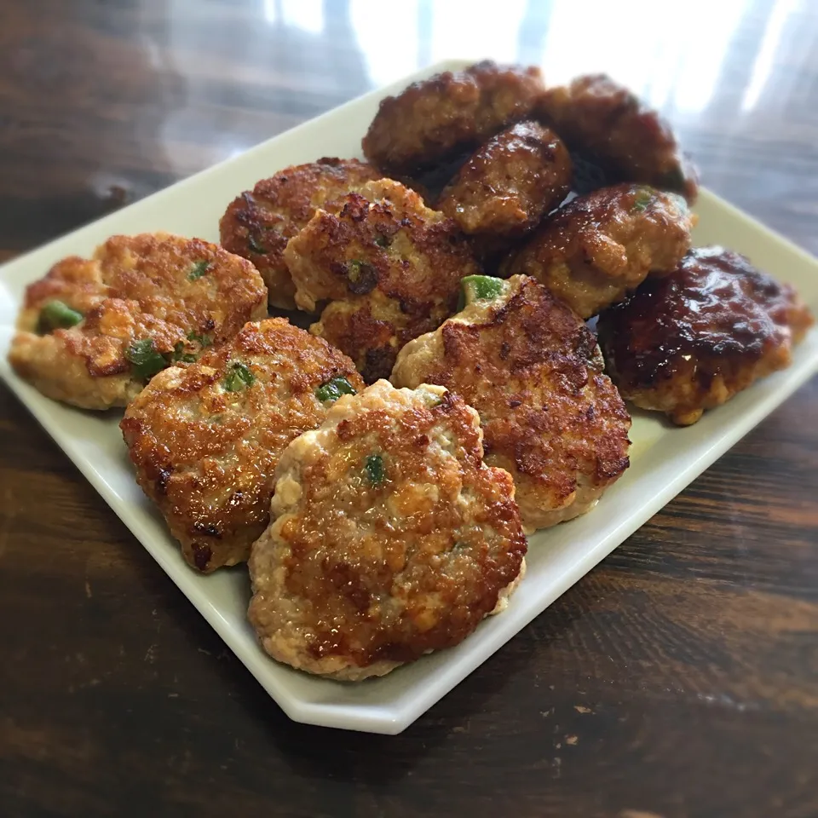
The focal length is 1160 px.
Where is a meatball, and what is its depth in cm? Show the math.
Pixel: (383, 537)
Endpoints: (302, 667), (465, 406)
Size in the image = √((465 - 302)² + (667 - 406)²) = 308 px
Actual size ≈ 6.5 cm
Depth = focal length × actual size / size in the image = 1160 × 6.5 / 308 = 24.5 cm
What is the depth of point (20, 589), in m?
0.28
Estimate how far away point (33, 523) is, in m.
0.28
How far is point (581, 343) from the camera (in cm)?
29.2
